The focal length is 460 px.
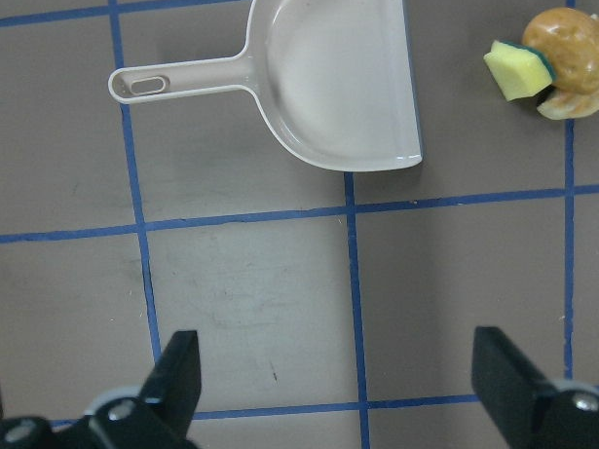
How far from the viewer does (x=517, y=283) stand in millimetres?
510

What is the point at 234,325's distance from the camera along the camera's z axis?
1.745 ft

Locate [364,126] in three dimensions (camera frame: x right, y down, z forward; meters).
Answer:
(0.070, -0.105, 0.485)

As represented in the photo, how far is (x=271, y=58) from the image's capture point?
480 mm

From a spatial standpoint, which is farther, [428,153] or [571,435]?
[428,153]

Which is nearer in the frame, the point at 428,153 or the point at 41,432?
the point at 41,432

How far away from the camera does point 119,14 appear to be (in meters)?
0.486

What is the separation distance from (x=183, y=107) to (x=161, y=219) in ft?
0.417

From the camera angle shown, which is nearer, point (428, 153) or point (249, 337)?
point (428, 153)

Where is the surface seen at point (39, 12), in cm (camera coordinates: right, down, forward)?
(-28.0, -22.9, 48.9)

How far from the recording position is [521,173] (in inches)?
19.41

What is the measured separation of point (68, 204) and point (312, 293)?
0.295m

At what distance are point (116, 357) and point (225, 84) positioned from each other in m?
0.346

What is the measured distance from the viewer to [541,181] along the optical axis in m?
0.493

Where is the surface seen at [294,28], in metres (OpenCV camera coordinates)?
(-0.005, -0.204, 0.474)

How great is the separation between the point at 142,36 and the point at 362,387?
46.5 centimetres

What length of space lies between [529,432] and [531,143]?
0.476 meters

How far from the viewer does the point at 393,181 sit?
1.640ft

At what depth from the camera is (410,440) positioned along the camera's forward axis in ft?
1.785

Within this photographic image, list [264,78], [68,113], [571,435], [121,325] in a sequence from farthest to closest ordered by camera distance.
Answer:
[121,325] > [68,113] > [264,78] > [571,435]

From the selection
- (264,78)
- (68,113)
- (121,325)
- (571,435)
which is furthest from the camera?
(121,325)

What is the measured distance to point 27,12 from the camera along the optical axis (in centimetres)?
48.9

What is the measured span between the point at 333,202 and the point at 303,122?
0.305 feet
